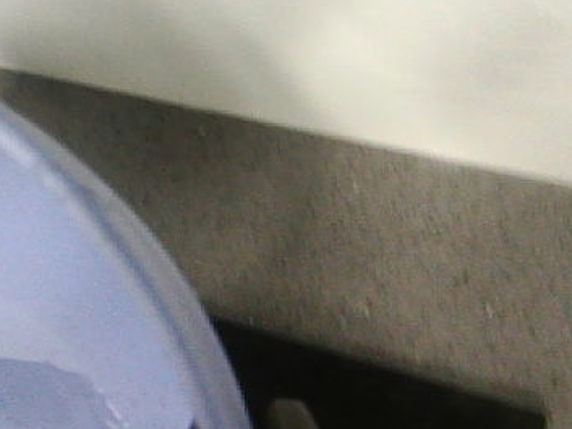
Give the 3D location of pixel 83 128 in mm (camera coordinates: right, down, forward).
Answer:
(-109, -46, 424)

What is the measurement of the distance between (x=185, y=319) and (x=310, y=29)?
235 millimetres

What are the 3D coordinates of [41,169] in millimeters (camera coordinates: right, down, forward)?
(-38, -7, 123)

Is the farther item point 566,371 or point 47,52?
point 47,52

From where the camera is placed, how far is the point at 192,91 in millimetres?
407

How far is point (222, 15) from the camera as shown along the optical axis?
1.138ft

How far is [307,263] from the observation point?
37.3 cm

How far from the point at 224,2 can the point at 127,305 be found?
23.2 cm

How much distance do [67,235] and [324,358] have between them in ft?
0.746

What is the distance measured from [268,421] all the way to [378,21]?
0.810 ft

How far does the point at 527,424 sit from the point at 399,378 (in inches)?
2.11

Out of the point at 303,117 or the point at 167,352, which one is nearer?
the point at 167,352

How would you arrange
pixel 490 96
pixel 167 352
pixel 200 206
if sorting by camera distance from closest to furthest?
pixel 167 352 < pixel 490 96 < pixel 200 206

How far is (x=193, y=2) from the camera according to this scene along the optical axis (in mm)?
344

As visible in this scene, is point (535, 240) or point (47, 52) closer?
point (535, 240)

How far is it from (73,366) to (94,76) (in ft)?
0.970

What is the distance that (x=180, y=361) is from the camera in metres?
0.126

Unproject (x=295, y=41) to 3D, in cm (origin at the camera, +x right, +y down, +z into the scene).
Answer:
(0.4, -7.5, 35.0)

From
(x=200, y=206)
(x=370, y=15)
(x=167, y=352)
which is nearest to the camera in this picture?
(x=167, y=352)

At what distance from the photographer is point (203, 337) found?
0.420 feet

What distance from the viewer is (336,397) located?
33.5cm

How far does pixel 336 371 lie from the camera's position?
34.0cm

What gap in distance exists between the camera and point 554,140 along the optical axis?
365 millimetres
